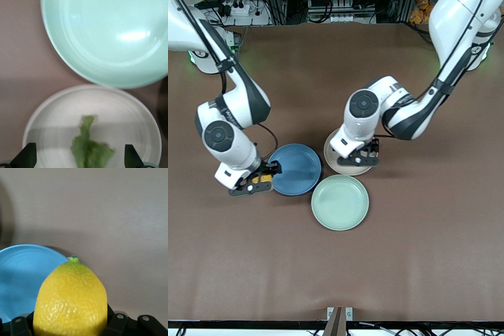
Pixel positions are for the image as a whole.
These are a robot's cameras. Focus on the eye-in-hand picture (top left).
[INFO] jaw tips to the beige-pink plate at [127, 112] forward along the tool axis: 5.4 centimeters
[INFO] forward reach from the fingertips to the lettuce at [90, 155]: 3.9 centimeters
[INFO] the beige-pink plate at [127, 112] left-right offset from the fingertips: 6.4 centimeters right
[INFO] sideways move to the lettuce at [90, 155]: 1.0 centimeters right
